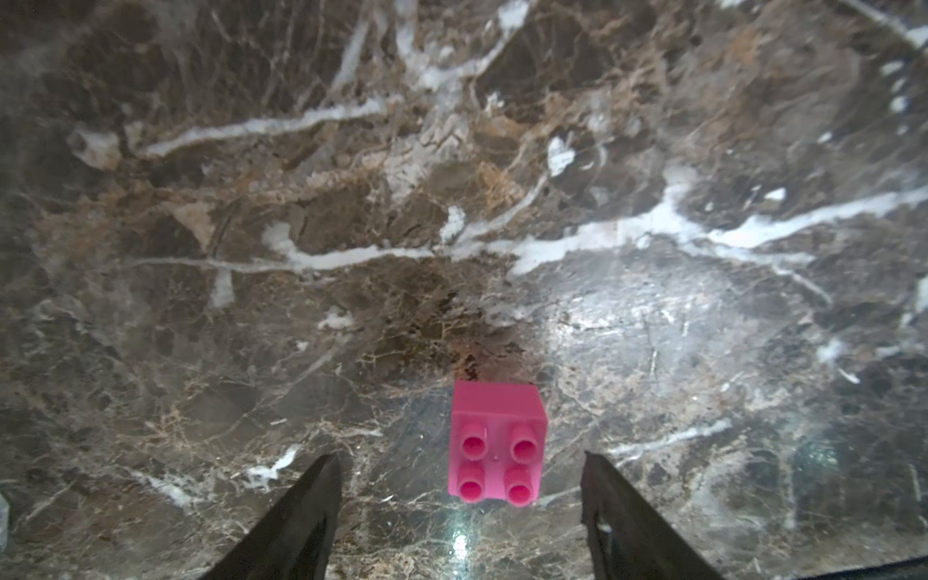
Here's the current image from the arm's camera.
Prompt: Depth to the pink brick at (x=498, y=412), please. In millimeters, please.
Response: 102 mm

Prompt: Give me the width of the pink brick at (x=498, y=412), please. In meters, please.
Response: 0.029 m

